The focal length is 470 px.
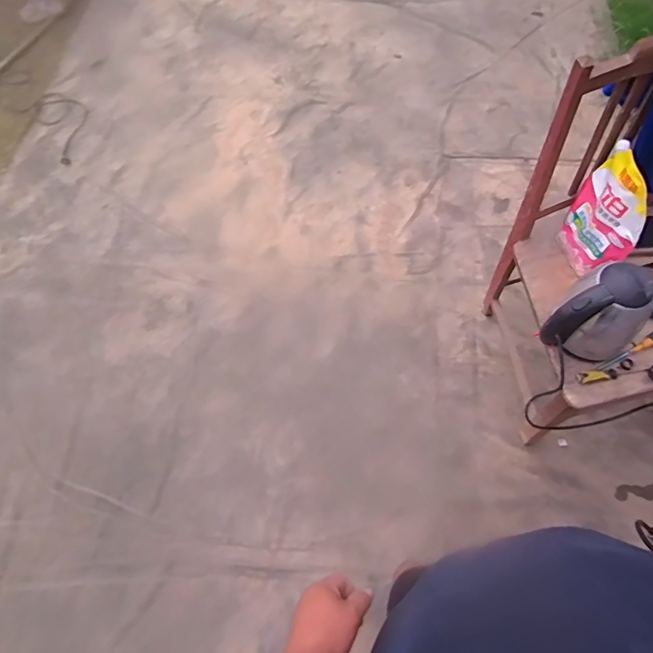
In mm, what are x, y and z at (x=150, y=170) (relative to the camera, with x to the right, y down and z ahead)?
(-661, -590, 1796)

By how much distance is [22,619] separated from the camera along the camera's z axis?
128.4 cm

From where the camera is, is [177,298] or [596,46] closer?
[177,298]

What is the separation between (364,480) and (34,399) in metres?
1.007

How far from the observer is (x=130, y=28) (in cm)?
219.6

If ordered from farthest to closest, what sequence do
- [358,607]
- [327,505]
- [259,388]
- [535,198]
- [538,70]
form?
[538,70], [259,388], [327,505], [535,198], [358,607]

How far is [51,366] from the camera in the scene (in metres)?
1.498

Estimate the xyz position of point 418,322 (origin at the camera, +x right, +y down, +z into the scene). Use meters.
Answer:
(0.298, -0.014, 1.510)

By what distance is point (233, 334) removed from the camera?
1.554 metres

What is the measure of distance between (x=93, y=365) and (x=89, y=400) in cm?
10.6

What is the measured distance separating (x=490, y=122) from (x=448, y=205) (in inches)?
16.08

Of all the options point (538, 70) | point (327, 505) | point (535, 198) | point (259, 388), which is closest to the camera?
point (535, 198)

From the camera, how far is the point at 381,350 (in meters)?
1.520

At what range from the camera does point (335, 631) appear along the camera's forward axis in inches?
19.78

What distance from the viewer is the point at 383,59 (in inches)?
77.87

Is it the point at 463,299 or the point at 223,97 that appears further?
the point at 223,97

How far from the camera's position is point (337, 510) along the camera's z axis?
132.2cm

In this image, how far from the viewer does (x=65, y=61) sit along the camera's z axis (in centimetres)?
202.1

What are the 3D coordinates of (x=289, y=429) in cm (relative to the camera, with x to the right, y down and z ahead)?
(-10.6, 30.0, 141.3)

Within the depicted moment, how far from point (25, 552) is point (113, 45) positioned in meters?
2.019

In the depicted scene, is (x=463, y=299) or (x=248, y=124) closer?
(x=463, y=299)

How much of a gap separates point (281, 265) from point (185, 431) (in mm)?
617

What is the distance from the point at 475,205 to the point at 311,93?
853 millimetres
